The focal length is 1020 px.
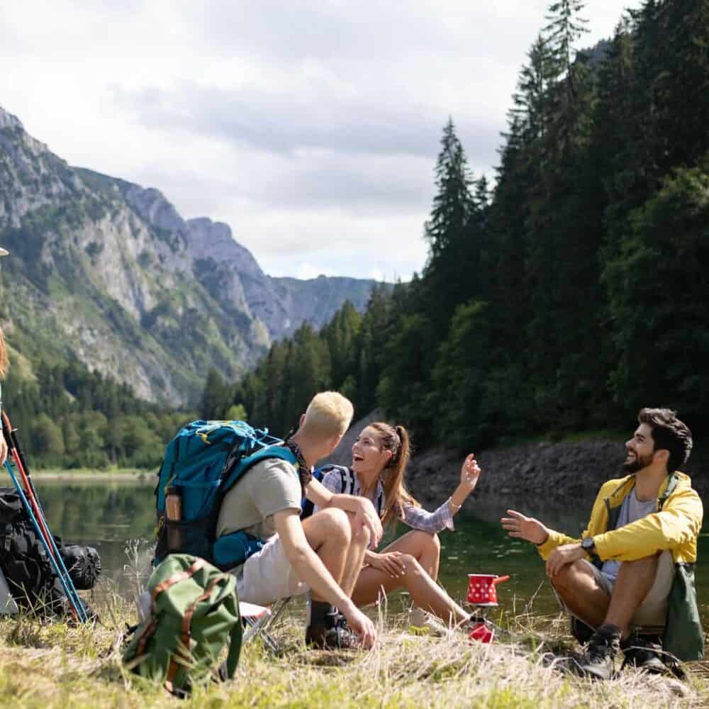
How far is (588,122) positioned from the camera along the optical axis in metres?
46.1

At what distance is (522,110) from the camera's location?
54.7 m

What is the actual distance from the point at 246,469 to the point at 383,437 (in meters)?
1.83

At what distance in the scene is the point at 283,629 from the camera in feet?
20.6

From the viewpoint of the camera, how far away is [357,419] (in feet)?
243

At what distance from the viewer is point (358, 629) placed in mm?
4648

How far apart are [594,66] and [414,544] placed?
159 feet

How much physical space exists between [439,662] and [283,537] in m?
0.95

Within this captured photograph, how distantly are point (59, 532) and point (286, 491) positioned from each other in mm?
25167

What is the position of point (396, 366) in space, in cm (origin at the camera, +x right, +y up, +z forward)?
(243, -71, 5888)

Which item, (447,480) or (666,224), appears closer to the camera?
(666,224)

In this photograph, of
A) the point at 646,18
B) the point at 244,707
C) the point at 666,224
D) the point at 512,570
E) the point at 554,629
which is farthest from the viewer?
the point at 646,18

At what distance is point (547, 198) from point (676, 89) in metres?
9.80

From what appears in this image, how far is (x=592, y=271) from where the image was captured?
1661 inches

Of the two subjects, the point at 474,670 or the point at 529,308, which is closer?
the point at 474,670

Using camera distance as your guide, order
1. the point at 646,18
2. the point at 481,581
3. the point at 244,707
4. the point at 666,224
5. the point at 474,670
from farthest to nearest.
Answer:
1. the point at 646,18
2. the point at 666,224
3. the point at 481,581
4. the point at 474,670
5. the point at 244,707

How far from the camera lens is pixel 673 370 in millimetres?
32156

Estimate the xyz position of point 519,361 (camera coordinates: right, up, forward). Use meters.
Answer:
(7.67, -0.31, 47.56)

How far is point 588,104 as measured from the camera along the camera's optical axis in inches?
1879

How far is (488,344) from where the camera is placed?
4994cm

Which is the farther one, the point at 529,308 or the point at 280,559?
the point at 529,308

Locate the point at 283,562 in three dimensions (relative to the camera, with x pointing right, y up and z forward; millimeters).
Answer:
(-346, -1021, 5012)

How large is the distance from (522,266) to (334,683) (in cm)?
4617
